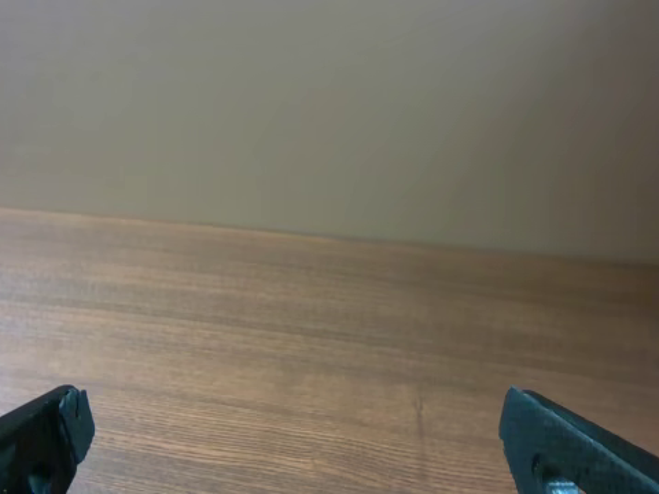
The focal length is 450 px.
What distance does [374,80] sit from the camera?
538 mm

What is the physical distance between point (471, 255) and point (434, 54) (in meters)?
0.261

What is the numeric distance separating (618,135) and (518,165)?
0.116 metres

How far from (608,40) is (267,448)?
21.61 inches

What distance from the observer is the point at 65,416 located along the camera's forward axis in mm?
83

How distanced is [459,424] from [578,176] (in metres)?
0.393

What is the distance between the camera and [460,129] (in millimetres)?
562

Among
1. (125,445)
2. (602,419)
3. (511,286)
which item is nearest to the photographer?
(125,445)

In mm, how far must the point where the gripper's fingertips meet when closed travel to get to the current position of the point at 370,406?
274

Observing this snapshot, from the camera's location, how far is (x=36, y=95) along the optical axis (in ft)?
1.824

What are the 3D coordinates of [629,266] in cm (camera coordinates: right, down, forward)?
(40.2, 2.7, 62.5)

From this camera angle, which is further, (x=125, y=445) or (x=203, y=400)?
(x=203, y=400)

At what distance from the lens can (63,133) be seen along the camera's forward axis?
57.9 cm

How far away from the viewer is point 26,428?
0.071m

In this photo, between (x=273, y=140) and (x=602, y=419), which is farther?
(x=273, y=140)

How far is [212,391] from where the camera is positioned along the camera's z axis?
34.7cm

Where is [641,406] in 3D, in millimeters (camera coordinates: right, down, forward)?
(255, 131, 381)

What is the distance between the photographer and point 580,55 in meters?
0.519

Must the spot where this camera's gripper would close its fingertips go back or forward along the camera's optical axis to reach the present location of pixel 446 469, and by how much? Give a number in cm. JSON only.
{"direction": "forward", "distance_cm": 21.2}

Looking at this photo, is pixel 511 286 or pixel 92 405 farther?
pixel 511 286

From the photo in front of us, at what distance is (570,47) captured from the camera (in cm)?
51.6

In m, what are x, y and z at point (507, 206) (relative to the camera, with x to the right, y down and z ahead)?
(0.233, -0.053, 0.605)

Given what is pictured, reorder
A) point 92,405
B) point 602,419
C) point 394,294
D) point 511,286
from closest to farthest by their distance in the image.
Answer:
point 92,405 → point 602,419 → point 394,294 → point 511,286

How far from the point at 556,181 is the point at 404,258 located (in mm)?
216

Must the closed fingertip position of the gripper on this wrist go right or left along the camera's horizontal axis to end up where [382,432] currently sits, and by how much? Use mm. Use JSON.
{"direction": "right", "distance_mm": 45}

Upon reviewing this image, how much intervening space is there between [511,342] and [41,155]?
0.638m

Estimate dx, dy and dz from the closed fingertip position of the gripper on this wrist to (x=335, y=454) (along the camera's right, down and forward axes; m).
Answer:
(0.011, 0.109, 0.213)
